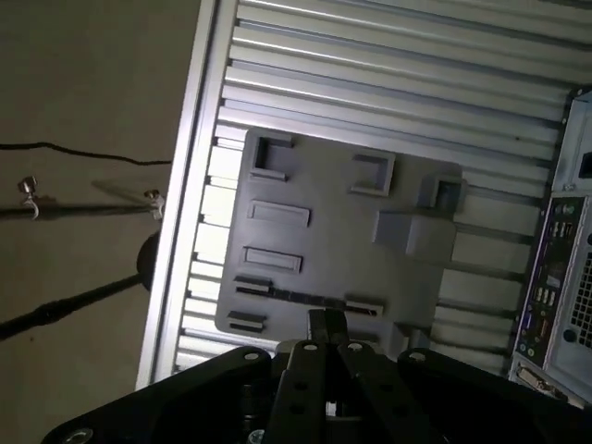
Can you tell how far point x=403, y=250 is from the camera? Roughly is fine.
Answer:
23 centimeters or so.
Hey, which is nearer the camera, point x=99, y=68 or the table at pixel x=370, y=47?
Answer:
That would be the table at pixel x=370, y=47.
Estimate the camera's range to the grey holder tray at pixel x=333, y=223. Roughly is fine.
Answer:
36 centimeters.
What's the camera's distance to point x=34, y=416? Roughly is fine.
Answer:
I'd say 119 centimeters.
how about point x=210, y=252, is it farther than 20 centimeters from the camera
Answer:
yes
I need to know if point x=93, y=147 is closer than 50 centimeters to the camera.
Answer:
no
